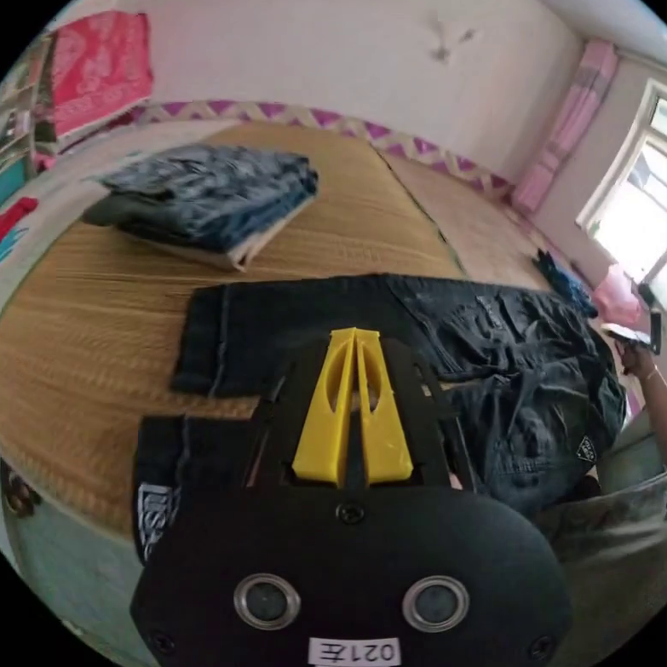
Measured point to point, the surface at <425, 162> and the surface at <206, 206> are 231.0 cm apart.
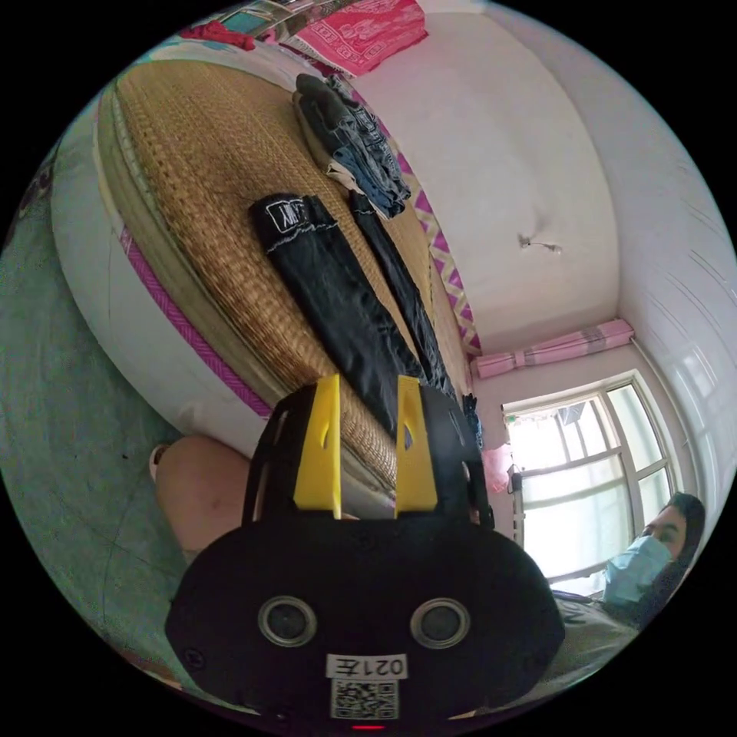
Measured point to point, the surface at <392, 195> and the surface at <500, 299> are 237.0 cm apart.
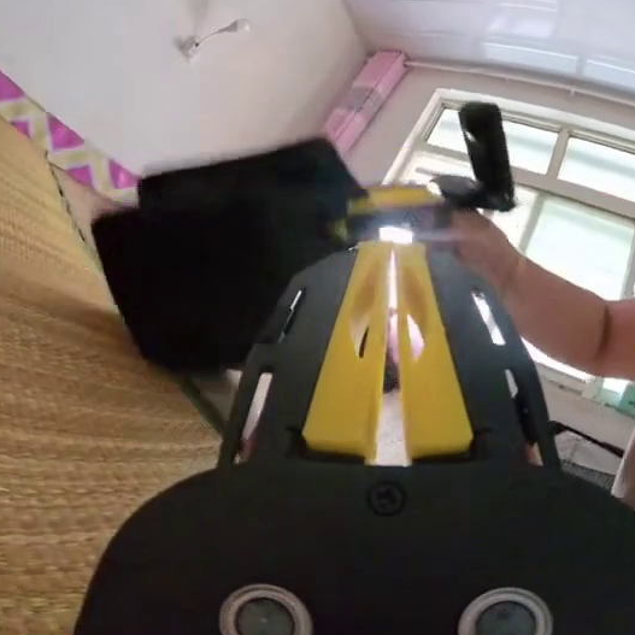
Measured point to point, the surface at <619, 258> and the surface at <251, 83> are 303.0 cm apart.
